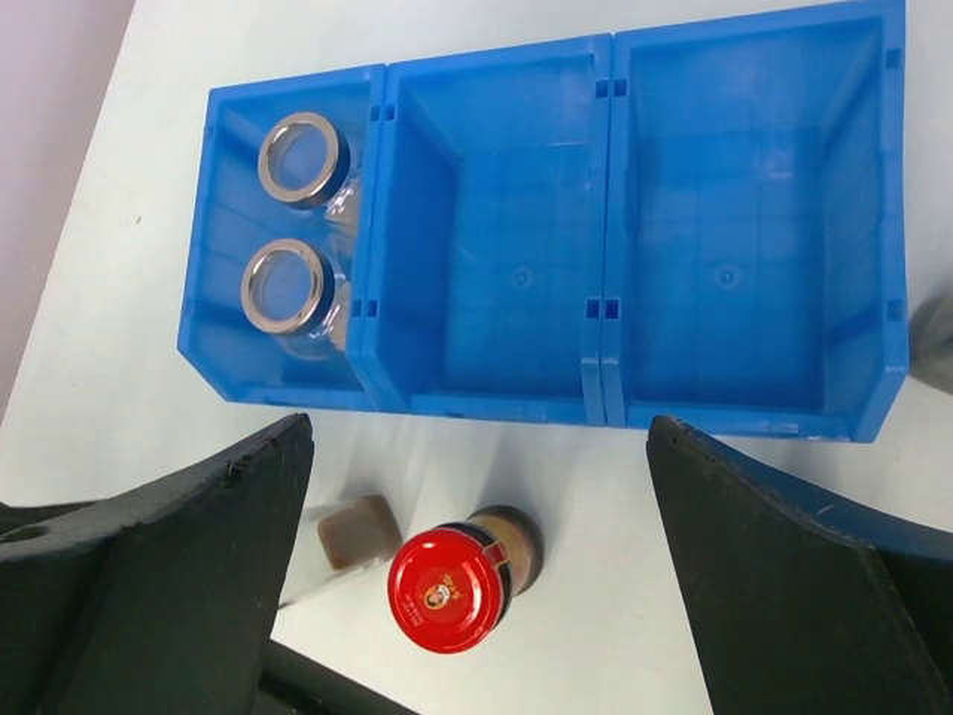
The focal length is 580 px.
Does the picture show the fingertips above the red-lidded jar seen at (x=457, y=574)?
yes
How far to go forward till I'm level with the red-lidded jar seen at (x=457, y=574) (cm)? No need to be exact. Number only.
3
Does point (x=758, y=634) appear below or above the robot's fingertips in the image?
below
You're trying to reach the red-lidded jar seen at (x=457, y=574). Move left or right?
left
